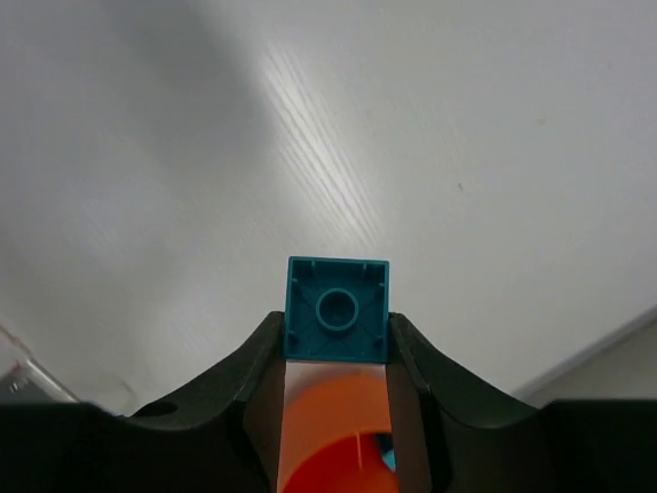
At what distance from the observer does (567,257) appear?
0.45 meters

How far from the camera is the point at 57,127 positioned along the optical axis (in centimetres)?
32.5

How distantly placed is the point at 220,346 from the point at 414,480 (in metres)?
0.35

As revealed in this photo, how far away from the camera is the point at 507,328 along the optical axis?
0.47 meters

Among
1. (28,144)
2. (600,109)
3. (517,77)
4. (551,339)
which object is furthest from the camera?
(551,339)

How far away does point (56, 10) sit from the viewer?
0.30m

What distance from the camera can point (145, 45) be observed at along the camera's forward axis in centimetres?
31.5

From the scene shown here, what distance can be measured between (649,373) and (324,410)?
1.285ft

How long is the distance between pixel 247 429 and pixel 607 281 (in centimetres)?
50.1

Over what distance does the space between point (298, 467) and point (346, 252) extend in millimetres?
182

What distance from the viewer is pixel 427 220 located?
40.4 cm

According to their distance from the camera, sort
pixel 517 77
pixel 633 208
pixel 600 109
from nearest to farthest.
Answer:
1. pixel 517 77
2. pixel 600 109
3. pixel 633 208

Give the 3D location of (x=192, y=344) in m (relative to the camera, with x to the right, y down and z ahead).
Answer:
(-0.122, 0.089, 0.409)

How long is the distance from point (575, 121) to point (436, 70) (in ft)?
0.47

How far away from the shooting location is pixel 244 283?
39.5 centimetres

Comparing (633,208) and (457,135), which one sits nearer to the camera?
(457,135)

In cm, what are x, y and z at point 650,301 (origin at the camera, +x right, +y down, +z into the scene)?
(36.6, 6.2, 49.3)

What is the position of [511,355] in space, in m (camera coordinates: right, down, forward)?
(0.200, 0.119, 0.483)

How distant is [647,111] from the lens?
15.88 inches

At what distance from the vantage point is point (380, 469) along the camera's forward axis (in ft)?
1.22

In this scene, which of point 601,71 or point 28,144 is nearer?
point 28,144

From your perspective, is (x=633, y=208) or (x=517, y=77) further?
(x=633, y=208)

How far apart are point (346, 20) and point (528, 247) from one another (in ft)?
0.88
